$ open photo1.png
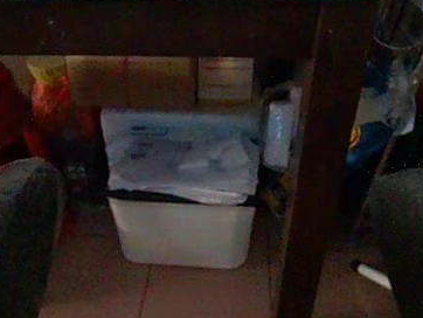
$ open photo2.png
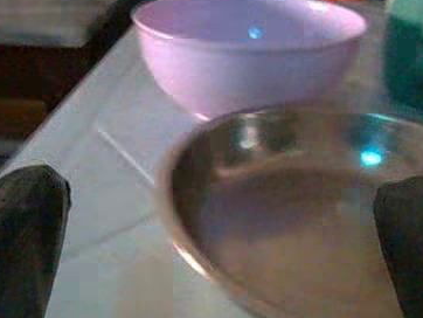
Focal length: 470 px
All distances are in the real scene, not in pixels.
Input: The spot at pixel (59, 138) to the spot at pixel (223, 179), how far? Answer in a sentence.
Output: A string stretched from the spot at pixel (59, 138) to the spot at pixel (223, 179) would measure 12 cm.
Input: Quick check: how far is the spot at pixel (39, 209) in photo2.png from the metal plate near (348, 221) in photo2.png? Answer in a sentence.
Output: The estimated distance from the metal plate near (348, 221) in photo2.png to the spot at pixel (39, 209) in photo2.png is 18 cm.
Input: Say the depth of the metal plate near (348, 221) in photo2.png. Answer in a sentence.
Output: The depth of the metal plate near (348, 221) in photo2.png is 23 cm.
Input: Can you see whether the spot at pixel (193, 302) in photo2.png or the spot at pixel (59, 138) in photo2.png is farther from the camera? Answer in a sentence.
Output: Looking at the spot at pixel (193, 302) in photo2.png and the spot at pixel (59, 138) in photo2.png, the one further back is the spot at pixel (59, 138) in photo2.png.
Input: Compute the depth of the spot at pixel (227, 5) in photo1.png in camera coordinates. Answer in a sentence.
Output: The depth of the spot at pixel (227, 5) in photo1.png is 54 cm.
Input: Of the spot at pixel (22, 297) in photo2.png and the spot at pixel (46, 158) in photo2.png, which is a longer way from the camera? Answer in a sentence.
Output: Between the spot at pixel (22, 297) in photo2.png and the spot at pixel (46, 158) in photo2.png, the more distant from the lens is the spot at pixel (46, 158) in photo2.png.
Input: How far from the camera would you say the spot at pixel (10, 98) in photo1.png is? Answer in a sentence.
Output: The spot at pixel (10, 98) in photo1.png lies at roughly 89 cm from the camera.
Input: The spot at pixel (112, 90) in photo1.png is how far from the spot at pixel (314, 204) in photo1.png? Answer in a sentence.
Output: From the spot at pixel (314, 204) in photo1.png to the spot at pixel (112, 90) in photo1.png it is 61 cm.
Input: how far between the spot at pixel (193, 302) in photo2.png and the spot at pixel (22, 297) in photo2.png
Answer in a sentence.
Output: The vector from the spot at pixel (193, 302) in photo2.png to the spot at pixel (22, 297) in photo2.png has a length of 12 cm.
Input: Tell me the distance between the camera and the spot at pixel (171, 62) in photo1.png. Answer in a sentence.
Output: The spot at pixel (171, 62) in photo1.png sits 107 cm from the camera.
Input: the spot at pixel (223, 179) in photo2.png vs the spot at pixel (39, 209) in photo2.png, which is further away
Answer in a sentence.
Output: Between the spot at pixel (223, 179) in photo2.png and the spot at pixel (39, 209) in photo2.png, the more distant from the lens is the spot at pixel (223, 179) in photo2.png.
